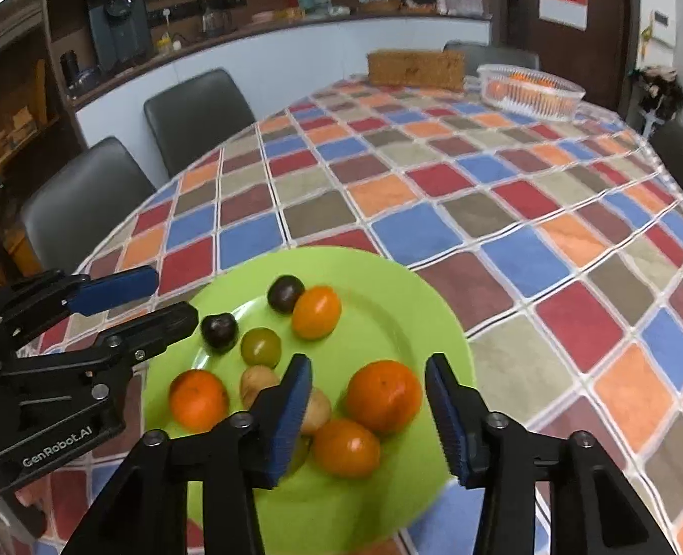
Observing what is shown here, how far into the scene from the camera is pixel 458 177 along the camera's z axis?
339mm

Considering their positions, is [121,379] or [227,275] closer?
[121,379]

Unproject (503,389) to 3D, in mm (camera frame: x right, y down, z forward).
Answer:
(100, 71, 166)

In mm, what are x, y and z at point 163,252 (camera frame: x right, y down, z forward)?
(-211, -30, 323)

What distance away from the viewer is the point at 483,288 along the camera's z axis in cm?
22.3

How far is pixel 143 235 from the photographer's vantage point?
364 mm

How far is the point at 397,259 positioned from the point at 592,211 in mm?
253

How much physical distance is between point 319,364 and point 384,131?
403 millimetres

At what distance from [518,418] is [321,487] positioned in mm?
122

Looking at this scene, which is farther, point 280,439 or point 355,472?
point 355,472

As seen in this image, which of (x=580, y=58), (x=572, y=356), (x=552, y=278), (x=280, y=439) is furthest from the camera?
(x=580, y=58)

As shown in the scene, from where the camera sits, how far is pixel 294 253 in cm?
25.1

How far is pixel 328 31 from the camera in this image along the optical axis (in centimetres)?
136.2

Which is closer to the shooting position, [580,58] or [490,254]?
[490,254]

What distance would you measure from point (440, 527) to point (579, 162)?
504 millimetres

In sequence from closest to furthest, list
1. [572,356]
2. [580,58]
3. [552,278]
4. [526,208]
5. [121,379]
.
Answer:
[121,379] < [572,356] < [552,278] < [526,208] < [580,58]

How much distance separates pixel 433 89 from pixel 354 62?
4.137 feet

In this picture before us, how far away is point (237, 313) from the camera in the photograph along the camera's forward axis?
0.752ft

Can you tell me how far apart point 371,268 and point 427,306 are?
54mm

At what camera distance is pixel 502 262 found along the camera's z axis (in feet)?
0.781

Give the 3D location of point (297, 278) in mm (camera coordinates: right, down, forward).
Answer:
(-32, 1, 225)

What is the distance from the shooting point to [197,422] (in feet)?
0.503

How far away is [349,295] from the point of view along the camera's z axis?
0.736ft
